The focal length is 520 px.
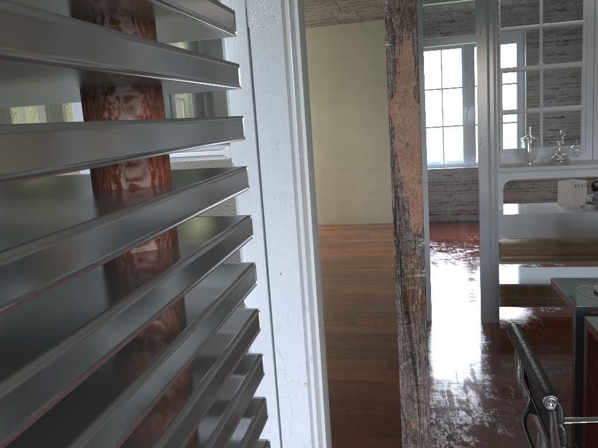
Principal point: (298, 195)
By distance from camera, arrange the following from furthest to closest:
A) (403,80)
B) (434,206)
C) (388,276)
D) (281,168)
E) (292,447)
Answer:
(434,206) → (388,276) → (292,447) → (281,168) → (403,80)

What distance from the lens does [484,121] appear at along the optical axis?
3815mm

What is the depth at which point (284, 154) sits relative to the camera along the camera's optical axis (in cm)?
146

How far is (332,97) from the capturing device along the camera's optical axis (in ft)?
25.4

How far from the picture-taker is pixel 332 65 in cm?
766

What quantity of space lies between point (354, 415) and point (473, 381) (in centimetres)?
81

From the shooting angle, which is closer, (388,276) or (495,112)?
(495,112)

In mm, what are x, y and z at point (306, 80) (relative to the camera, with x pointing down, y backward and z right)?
(-337, -1513, 23)

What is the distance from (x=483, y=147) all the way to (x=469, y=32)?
0.85m

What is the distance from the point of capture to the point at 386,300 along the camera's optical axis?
4.67 metres

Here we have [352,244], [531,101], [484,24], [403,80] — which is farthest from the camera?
[352,244]

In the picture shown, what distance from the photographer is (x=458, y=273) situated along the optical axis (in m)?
5.28

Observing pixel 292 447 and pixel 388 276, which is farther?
pixel 388 276

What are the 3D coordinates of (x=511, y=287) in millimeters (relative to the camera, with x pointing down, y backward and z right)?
(710, -3981, 1639)

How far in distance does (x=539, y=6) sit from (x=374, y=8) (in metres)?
2.91

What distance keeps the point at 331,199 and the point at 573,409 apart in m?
5.66

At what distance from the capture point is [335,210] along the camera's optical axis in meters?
8.01

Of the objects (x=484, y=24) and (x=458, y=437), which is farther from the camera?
(x=484, y=24)

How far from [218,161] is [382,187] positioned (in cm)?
645

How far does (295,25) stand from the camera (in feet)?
4.69

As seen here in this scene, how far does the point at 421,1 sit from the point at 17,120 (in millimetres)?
3015

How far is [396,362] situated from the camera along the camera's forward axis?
350cm

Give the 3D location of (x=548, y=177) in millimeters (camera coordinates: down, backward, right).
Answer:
(-134, -3969, 1917)
